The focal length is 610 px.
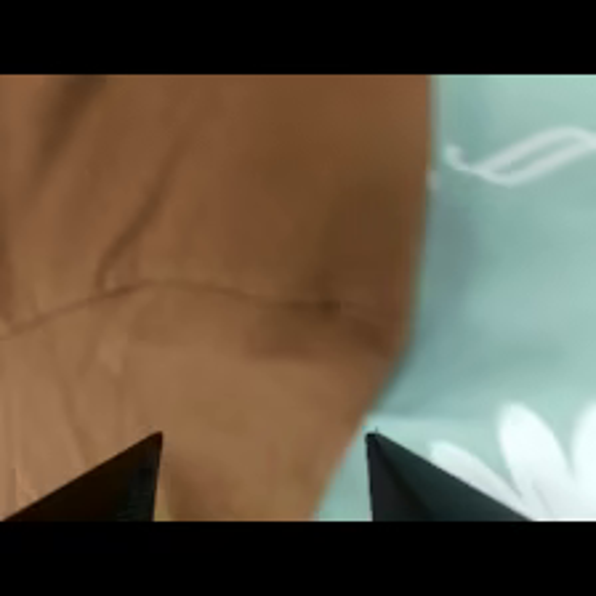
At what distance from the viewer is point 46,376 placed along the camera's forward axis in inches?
8.76

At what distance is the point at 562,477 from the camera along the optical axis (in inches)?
6.17

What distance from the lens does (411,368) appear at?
0.157 m

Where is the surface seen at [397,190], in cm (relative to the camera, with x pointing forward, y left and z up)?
(13.8, -3.1, 3.2)

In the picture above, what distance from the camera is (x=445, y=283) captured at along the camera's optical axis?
0.486ft

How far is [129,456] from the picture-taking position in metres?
0.171

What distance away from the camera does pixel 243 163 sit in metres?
0.151

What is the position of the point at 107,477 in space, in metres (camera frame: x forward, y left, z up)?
(0.155, 0.038, -0.037)

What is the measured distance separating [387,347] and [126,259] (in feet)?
0.265

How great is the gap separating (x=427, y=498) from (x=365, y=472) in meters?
0.042

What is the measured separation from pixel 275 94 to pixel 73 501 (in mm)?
104

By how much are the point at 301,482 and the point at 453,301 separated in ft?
0.239

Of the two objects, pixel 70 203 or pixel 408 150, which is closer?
pixel 408 150

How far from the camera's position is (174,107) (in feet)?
0.500

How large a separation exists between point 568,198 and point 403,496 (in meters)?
0.083

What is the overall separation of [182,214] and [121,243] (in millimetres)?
25

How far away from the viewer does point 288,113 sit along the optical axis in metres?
0.140

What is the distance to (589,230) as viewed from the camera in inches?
5.11

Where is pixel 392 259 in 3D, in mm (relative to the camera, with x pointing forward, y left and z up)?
(145, -32, 17)
